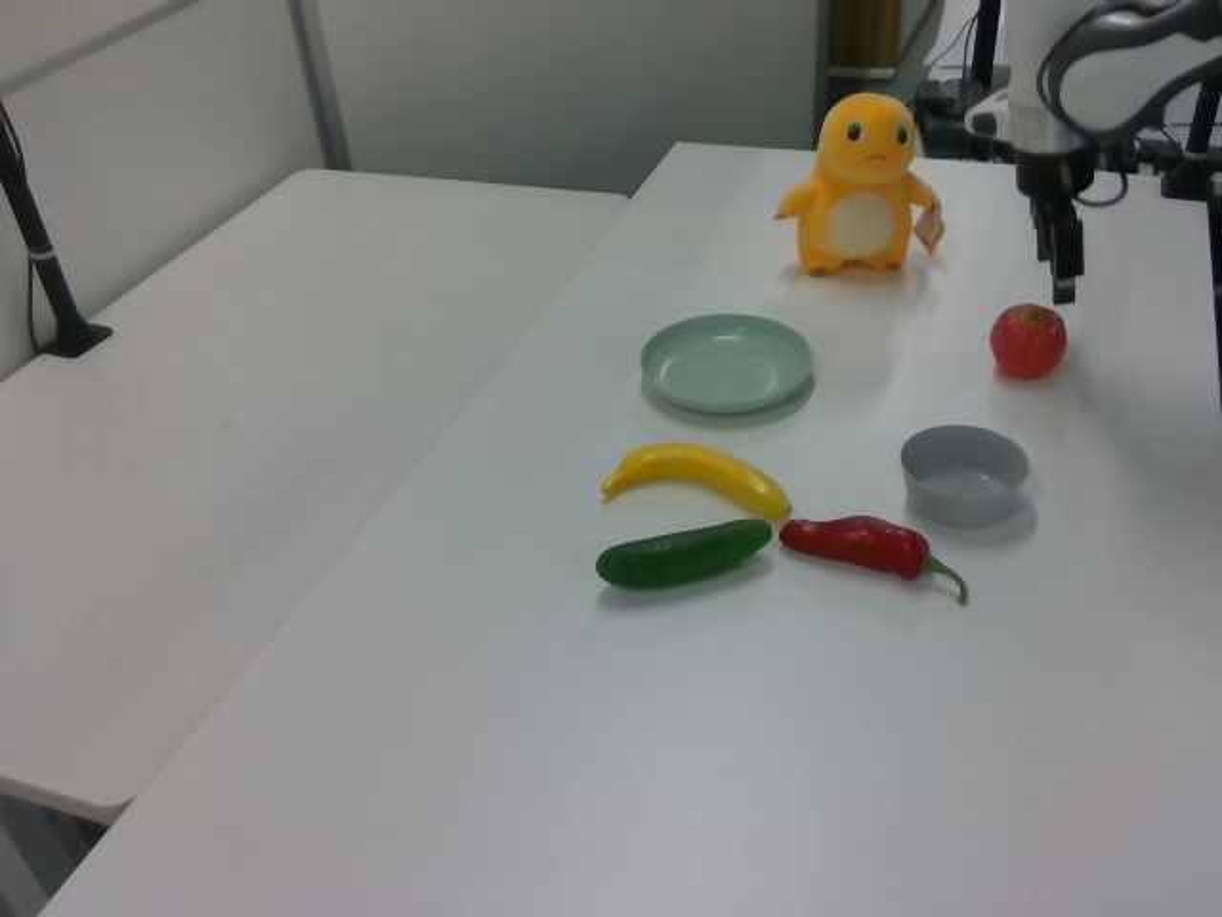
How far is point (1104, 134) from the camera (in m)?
1.006
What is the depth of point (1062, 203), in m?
1.172
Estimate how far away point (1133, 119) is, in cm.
98.4
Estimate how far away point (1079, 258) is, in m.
1.171
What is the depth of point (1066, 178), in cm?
115.6
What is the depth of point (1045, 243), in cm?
120.3
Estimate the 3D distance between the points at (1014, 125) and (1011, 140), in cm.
2.2
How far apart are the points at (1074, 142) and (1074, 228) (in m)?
0.083
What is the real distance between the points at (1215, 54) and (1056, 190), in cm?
24.9
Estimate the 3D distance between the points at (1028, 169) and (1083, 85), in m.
0.188
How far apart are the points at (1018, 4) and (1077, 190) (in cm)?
20.1
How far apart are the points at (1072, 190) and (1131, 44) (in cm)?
22.5
